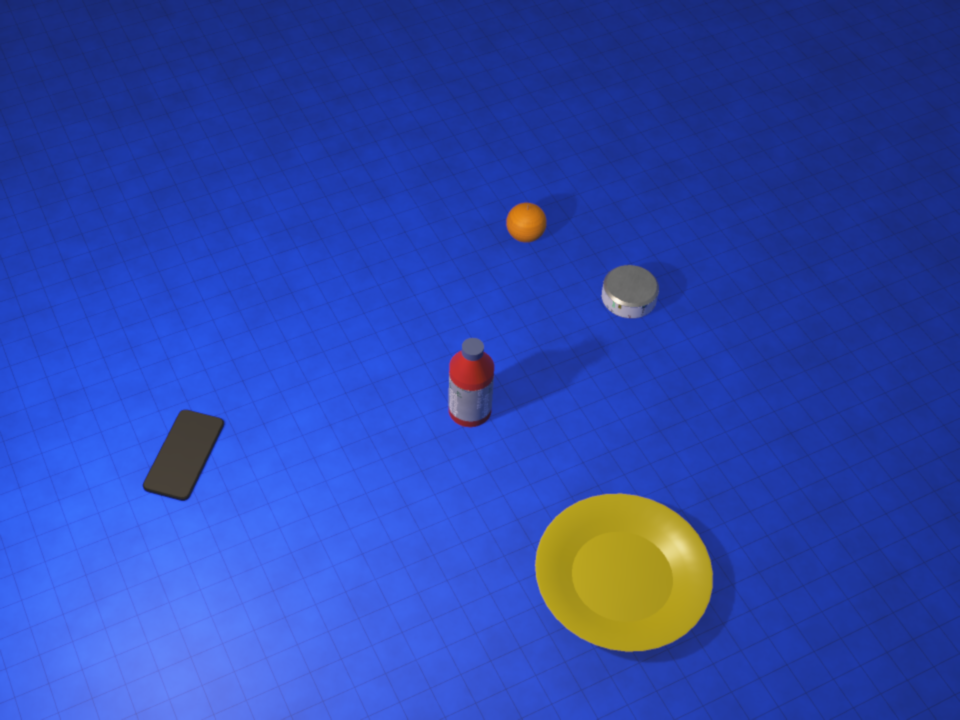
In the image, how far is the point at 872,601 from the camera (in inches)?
69.53

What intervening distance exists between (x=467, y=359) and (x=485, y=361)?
0.095 feet

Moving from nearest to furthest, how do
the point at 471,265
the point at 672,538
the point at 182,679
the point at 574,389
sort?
the point at 182,679
the point at 672,538
the point at 574,389
the point at 471,265

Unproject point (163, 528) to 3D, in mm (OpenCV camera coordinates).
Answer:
(-424, 226, 1798)

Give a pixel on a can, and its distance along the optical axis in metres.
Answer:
[630, 291], 2.036 metres

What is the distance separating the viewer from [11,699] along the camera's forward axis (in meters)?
1.644

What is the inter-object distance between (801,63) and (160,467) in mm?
1362

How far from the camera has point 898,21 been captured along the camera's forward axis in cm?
251.3

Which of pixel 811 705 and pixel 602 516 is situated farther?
pixel 602 516

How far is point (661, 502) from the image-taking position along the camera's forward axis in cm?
184.9

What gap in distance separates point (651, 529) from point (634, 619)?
0.136 m

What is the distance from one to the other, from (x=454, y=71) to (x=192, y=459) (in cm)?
90.9

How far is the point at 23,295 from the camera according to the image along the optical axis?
80.17 inches

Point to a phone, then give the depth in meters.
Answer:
(183,455), 1.860 meters

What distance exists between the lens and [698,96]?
2.365 meters

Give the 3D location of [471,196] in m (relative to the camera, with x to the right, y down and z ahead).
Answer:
(-0.014, -0.268, 2.196)

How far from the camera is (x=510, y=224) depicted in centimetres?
210.6

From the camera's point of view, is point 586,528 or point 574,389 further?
point 574,389

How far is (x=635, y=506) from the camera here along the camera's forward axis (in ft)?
5.983
